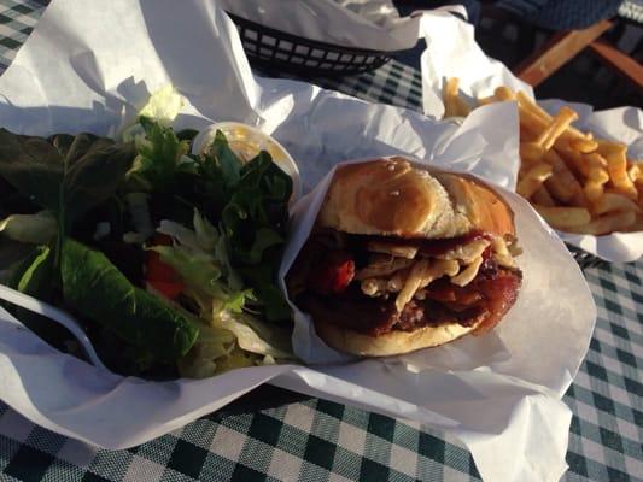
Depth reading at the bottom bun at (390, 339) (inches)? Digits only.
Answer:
17.8
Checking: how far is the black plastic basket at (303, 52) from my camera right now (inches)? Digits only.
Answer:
25.5
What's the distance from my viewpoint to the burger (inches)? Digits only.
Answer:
18.0
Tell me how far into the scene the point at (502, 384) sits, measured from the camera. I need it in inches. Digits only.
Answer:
17.3
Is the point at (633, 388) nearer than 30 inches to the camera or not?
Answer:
Yes
